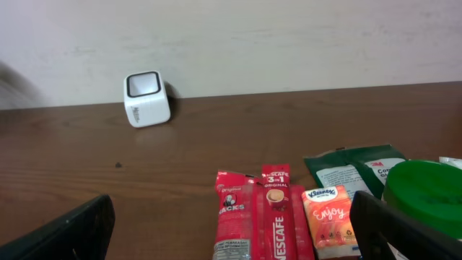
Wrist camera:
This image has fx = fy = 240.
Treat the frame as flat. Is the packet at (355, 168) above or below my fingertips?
In the frame, the packet at (355, 168) is above the fingertips.

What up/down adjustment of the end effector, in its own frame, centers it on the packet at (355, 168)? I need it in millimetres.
Move the gripper 114 mm down.

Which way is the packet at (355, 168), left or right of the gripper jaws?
Right, I think.

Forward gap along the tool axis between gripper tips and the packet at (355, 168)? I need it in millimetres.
Roughly 202 mm.

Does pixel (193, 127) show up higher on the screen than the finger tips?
Yes.

